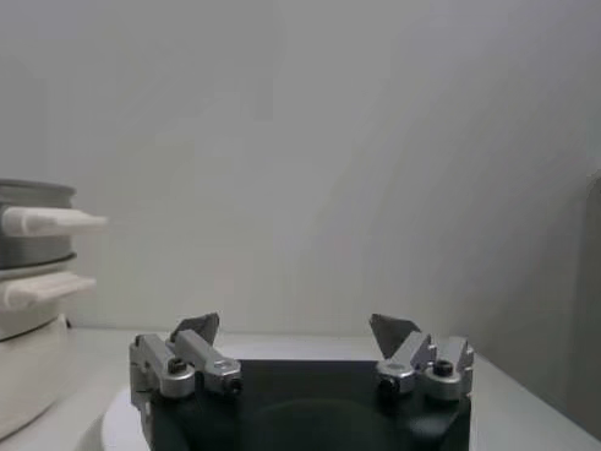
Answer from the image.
Could you tell me how far apart the surface at (91, 23) and the surface at (359, 83) really are, in cm? Leave out the unit.

45.3

From the surface at (219, 34), how far is the surface at (312, 287), in cm? Leave out the unit.

44.7

If I'm looking through this camera, how far away is the surface at (382, 232), in cm? Leave out the unit.

69.4

The surface at (359, 83) is how far from the camera, in cm? Leave out the unit.

67.3

